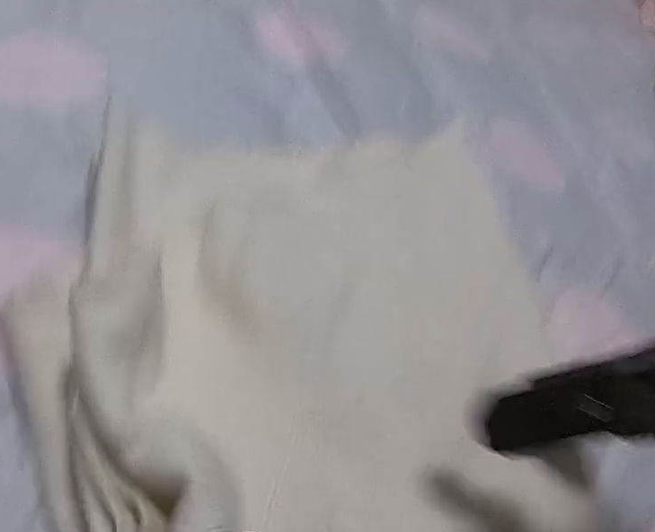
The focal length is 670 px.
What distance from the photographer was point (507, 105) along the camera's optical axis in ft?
1.62

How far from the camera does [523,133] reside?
476 millimetres

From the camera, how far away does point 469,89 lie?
482 mm

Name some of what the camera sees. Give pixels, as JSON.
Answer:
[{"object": "cream garment", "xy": [323, 297]}]

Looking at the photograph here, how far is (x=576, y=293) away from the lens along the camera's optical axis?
0.38 metres

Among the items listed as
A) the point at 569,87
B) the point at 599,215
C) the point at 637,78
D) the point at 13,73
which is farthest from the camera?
the point at 637,78

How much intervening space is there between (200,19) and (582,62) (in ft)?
1.41

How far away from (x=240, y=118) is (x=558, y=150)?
257 mm

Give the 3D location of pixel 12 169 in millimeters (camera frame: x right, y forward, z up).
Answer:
(-140, 281, 48)

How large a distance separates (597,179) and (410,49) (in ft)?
0.56

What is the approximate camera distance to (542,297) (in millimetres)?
365

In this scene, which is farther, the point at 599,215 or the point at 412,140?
the point at 599,215

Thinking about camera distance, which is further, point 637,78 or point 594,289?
point 637,78

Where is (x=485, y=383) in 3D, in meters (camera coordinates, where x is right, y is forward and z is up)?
(0.061, 0.249, -0.042)

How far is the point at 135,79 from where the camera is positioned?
349mm

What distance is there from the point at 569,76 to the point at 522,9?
11.8 cm

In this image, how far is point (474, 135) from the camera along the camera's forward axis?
17.37 inches

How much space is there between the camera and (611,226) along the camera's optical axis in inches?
17.95
